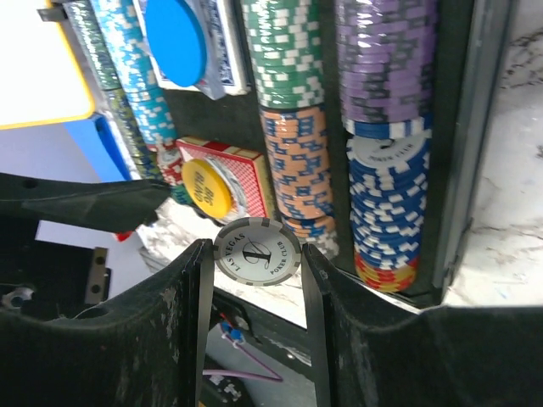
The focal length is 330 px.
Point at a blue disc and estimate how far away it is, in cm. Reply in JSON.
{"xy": [176, 38], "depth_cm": 18.2}
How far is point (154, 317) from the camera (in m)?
0.071
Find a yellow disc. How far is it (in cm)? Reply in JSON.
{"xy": [208, 190], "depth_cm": 24.8}
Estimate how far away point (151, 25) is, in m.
0.190
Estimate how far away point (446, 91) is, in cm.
12.9
